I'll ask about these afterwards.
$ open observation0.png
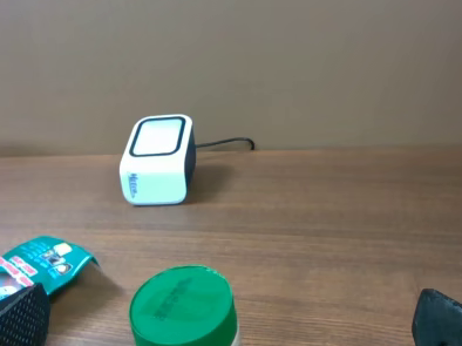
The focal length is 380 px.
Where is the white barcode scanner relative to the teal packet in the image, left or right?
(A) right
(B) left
(A) right
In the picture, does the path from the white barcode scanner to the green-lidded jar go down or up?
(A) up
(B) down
(B) down
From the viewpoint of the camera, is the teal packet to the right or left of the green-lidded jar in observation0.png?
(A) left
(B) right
(A) left
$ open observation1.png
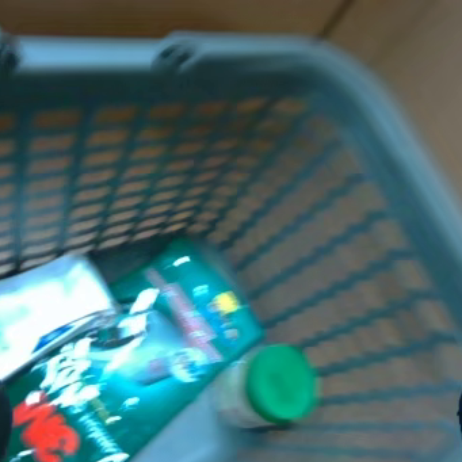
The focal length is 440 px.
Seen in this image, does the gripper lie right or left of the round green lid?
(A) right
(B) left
(B) left
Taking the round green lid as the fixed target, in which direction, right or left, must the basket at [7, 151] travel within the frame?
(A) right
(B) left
(A) right
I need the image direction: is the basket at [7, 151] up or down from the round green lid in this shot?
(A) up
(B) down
(A) up
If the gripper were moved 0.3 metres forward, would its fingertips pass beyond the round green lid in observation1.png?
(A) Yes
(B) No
(A) Yes
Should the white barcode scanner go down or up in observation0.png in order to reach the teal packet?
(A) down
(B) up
(A) down
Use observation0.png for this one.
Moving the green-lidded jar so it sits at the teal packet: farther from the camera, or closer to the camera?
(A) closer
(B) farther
(B) farther
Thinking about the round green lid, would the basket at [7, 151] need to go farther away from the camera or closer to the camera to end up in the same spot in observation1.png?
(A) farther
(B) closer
(A) farther
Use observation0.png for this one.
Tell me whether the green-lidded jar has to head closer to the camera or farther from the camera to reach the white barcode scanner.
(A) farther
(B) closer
(A) farther
